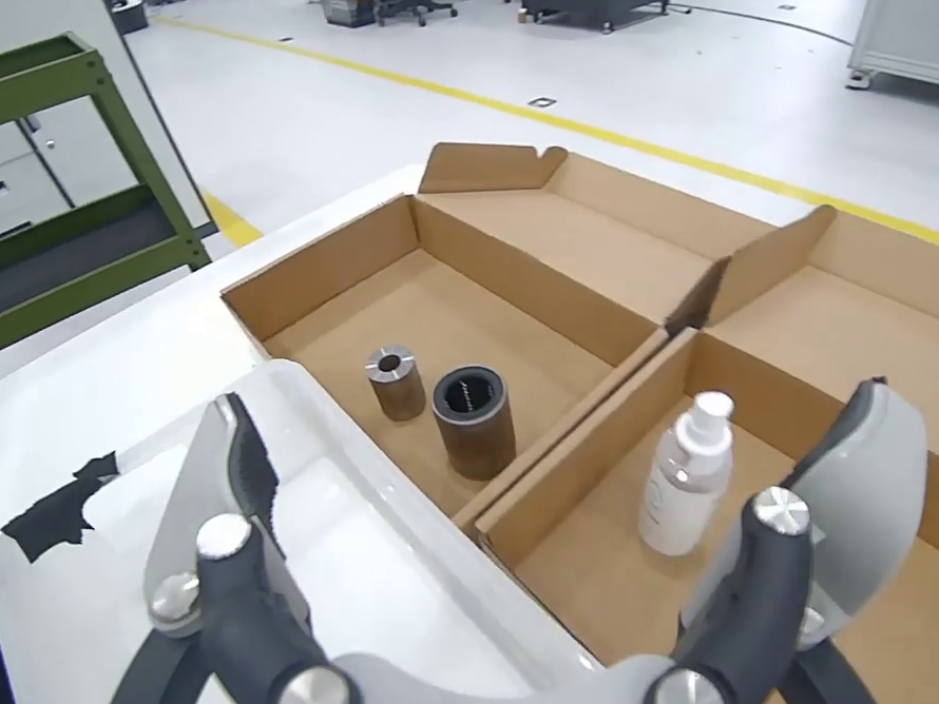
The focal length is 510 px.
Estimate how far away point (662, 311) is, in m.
0.376
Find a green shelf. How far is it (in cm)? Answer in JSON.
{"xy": [22, 95], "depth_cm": 67.8}
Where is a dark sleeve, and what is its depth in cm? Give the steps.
Pixel: (473, 421)
Opposite edges: (440, 433), (511, 413)
Apparent size = sqrt((511 - 440)**2 + (433 - 413)**2) = 74 px
Real size ~ 4.8 cm
Distance = focal length * real size / apparent size = 510 * 4.8 / 74 = 33.1 cm
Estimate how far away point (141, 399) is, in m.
0.452
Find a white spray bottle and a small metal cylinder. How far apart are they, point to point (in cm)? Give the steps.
White spray bottle: at (684, 486), depth ~ 25.5 cm
Small metal cylinder: at (396, 380), depth ~ 37.6 cm
Difference across the image ~ 18.3 cm
Depth difference = 37.6 - 25.5 = 12.1 cm
Straight-line distance = sqrt(difference across the image**2 + depth difference**2) = sqrt(18.3**2 + 12.1**2) = 21.9 cm
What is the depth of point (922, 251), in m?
0.425
